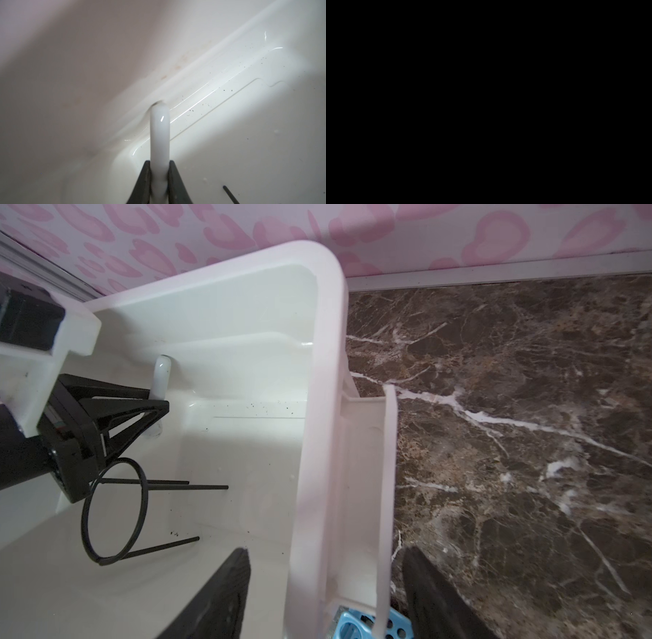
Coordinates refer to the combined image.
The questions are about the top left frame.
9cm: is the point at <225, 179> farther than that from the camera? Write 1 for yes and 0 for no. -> 1
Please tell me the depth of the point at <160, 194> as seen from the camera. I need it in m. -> Approx. 0.070m
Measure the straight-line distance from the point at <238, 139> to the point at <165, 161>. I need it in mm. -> Approx. 131mm
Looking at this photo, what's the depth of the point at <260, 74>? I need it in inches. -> Approx. 6.1in
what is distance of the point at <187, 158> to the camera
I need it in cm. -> Approx. 16.3cm
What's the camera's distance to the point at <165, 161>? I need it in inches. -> Approx. 2.9in
